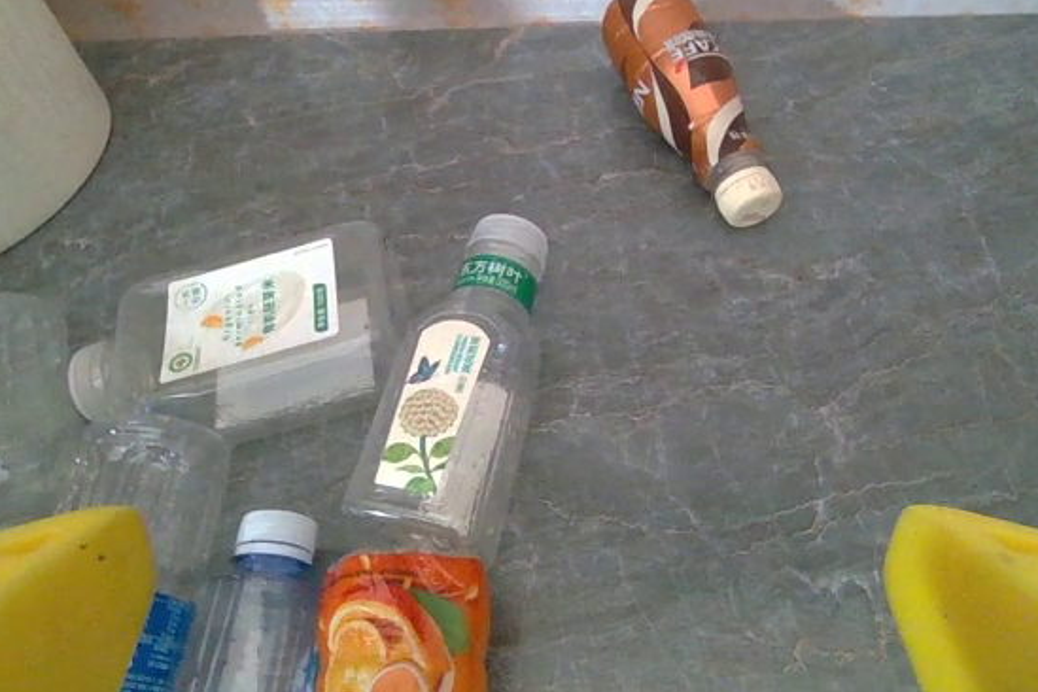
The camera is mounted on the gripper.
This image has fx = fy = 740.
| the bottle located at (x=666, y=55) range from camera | 42 cm |
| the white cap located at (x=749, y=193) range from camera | 38 cm |
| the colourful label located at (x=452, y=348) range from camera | 32 cm |
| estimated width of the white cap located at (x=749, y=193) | 3 cm |
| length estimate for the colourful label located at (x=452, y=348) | 8 cm |
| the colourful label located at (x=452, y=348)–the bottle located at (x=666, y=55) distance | 22 cm |
